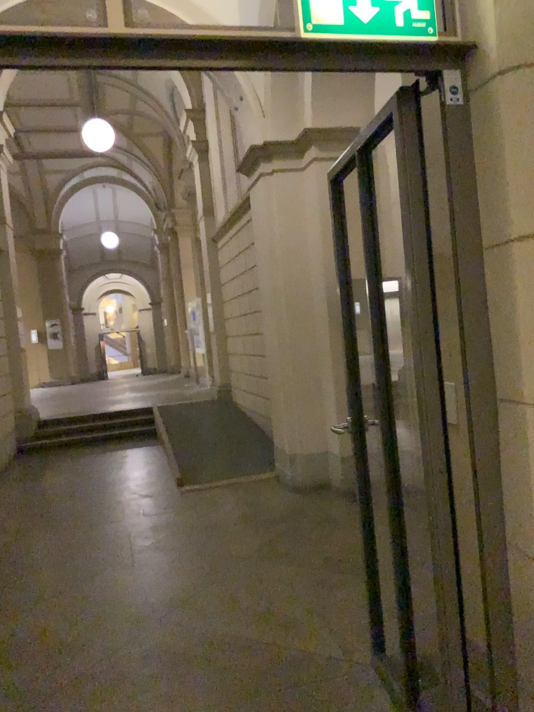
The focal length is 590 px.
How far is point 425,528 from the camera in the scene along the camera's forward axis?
6.22 ft

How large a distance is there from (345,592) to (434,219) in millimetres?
2272

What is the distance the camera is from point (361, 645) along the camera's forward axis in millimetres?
2643

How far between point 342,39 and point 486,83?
14.8 inches

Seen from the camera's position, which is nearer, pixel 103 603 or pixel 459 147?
pixel 459 147

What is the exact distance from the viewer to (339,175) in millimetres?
2100

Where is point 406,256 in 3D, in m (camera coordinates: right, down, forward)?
(0.41, -0.27, 1.74)

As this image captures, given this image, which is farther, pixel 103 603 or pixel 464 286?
pixel 103 603

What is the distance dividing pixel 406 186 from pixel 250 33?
60cm

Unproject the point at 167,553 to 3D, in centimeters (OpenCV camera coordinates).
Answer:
(-67, 138, 400)

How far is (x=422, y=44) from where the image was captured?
151 centimetres

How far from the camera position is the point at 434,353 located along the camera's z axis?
170 cm

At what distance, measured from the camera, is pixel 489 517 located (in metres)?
1.61

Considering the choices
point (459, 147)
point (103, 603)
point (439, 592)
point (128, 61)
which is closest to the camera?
point (128, 61)

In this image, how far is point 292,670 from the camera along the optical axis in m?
2.52

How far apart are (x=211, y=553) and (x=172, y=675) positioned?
4.49ft

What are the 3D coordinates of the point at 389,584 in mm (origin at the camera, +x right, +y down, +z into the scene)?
(463, 883, 2225)

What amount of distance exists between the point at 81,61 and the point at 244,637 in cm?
252

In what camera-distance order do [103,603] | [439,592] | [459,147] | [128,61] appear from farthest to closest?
[103,603] → [439,592] → [459,147] → [128,61]

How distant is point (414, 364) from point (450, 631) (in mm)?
784

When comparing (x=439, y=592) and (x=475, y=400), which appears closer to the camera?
(x=475, y=400)

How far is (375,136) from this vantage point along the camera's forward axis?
6.24ft

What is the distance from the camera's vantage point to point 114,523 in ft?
15.6
